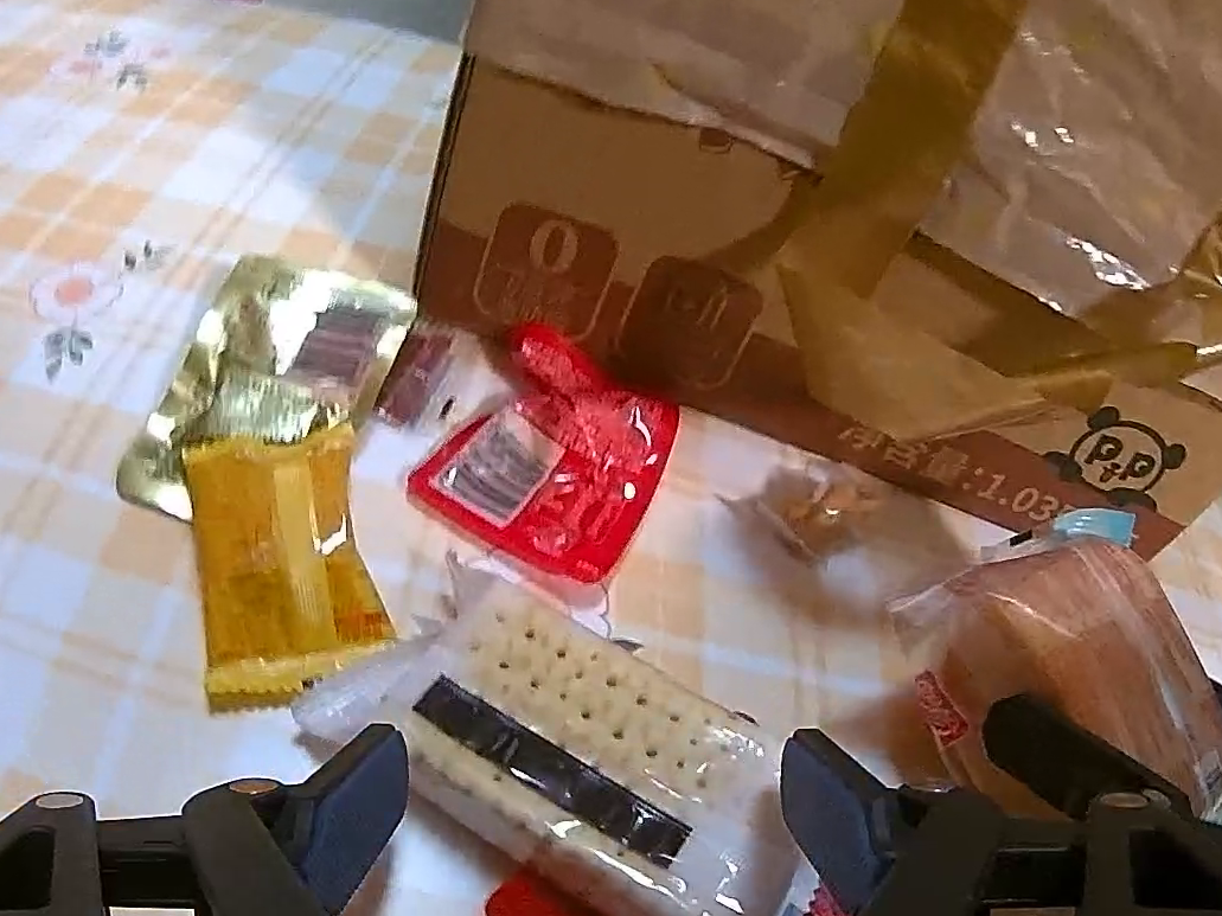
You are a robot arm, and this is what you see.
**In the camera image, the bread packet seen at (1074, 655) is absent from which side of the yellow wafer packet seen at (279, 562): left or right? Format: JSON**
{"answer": "left"}

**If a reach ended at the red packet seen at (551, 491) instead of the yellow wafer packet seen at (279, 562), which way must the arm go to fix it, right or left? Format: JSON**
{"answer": "left"}

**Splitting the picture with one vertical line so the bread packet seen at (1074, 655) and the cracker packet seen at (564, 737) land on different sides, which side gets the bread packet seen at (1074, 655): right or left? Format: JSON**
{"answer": "right"}

